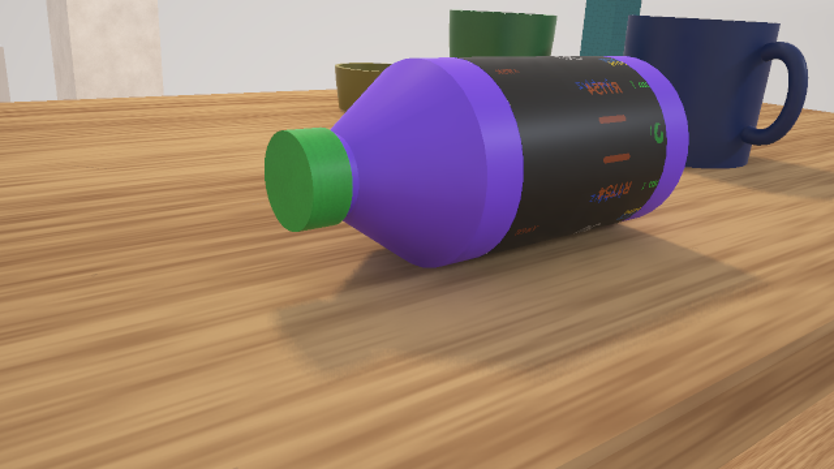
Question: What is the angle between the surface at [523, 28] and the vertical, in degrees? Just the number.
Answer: 2

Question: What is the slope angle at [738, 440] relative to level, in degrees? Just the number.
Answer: 90

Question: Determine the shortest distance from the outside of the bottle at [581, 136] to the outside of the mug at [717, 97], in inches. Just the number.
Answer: 5.0

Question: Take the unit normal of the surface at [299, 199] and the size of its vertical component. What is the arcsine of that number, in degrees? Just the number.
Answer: 0

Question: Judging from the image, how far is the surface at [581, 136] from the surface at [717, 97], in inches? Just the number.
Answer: 8.5

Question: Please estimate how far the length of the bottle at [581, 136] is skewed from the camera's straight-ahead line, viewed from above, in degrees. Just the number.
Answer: 51

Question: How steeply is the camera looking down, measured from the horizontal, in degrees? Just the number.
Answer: 19

